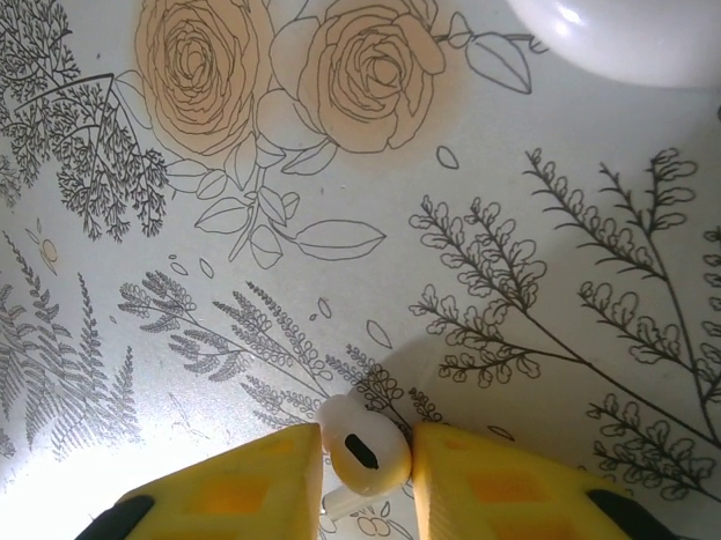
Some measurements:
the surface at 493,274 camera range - 7.6 centimeters
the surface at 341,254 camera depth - 9.0 centimeters
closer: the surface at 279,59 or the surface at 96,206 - the surface at 279,59
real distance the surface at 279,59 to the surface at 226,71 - 1.4 centimeters
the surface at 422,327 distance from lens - 8.6 centimeters
